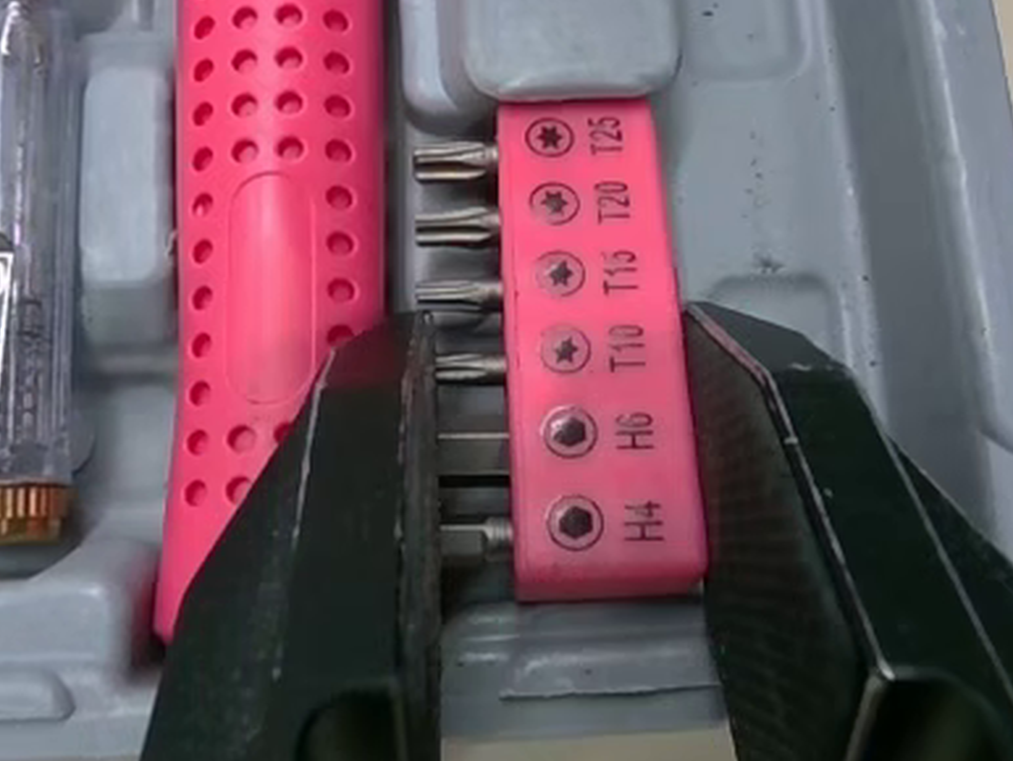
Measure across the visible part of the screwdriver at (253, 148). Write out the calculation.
Actual span ≈ 2.0 cm
Opposite edges: (177, 146), (381, 153)
Span in pixels = √((381 - 177)² + (153 - 146)²) = 204 px
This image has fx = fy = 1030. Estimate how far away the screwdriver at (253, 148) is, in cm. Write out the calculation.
Depth = focal length × actual span / span in pixels = 1030 × 2.0 / 204 = 10.1 cm
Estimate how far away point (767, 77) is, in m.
0.116
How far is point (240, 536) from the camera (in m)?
0.066
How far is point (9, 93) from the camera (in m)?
0.101
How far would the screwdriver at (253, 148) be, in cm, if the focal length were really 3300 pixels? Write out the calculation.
Depth = focal length × actual span / span in pixels = 3300 × 2.0 / 204 = 32.4 cm
